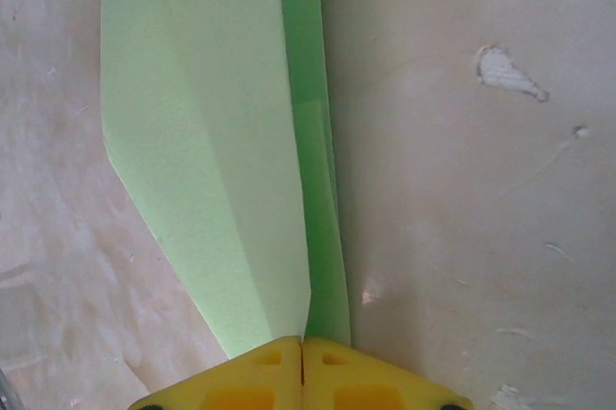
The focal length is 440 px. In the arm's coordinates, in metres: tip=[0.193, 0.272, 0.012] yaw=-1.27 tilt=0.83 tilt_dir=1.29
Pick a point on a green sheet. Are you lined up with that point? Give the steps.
Green sheet: at (198, 100)
Spot straight below the gripper: (312, 354)
Offset right in the picture ≈ -0.038 m
Offset up in the picture ≈ 0.061 m
Picture right, in the arm's axes = (cos(yaw), sin(yaw)) = (cos(-1.27), sin(-1.27)) = (0.296, -0.955)
Picture up, in the arm's axes = (-sin(yaw), cos(yaw)) = (0.955, 0.296)
Move = offset right × picture right + offset up × picture up = -0.038 × (0.296, -0.955) + 0.061 × (0.955, 0.296) = (0.047, 0.054) m
Target = tip + move = (0.193, 0.272) + (0.047, 0.054) = (0.240, 0.326) m
Length of the move = √(0.047² + 0.054²) = 0.072 m
Lined up (within 0.02 m)? 0.072 ≥ 0.02, so no
